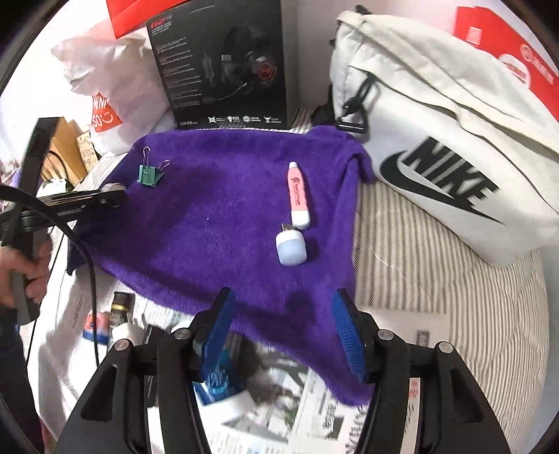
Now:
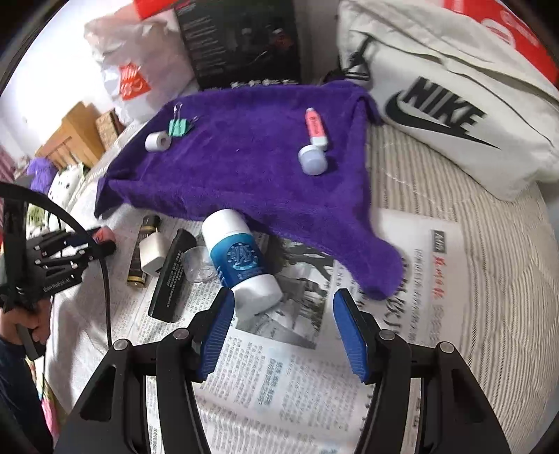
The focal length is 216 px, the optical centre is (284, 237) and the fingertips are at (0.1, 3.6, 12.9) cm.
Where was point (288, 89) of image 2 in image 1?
[269, 137]
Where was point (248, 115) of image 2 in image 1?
[224, 166]
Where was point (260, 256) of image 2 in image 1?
[232, 370]
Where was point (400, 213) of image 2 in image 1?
[384, 312]
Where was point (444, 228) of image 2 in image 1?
[429, 326]
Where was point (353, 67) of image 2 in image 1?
[348, 115]
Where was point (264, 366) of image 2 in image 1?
[242, 453]
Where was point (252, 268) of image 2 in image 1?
[224, 389]
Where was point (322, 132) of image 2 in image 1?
[305, 202]
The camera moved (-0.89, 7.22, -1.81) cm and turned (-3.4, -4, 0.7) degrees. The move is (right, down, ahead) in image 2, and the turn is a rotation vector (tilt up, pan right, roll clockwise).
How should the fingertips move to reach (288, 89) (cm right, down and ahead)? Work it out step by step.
Same point in image 1: (269, 137)
Lens distortion: too large to triangulate
Depth ≈ 24.8 cm
Right of the camera ≈ 0.5 cm
Down from the camera ≈ -20.5 cm
Offset = (right, down, depth) - fingertips = (0.5, -20.5, 24.8) - (0.1, 3.6, 12.9) = (0.4, -24.1, 11.9) cm
Would closing now pinch that exact spot? no
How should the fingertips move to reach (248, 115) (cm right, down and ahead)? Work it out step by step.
Same point in image 1: (224, 166)
Lens distortion: too large to triangulate
Depth ≈ 27.2 cm
Right of the camera ≈ -5.1 cm
Down from the camera ≈ -17.7 cm
Offset = (right, down, depth) - fingertips = (-5.1, -17.7, 27.2) - (0.1, 3.6, 12.9) = (-5.2, -21.3, 14.3) cm
Would closing now pinch that exact spot? no
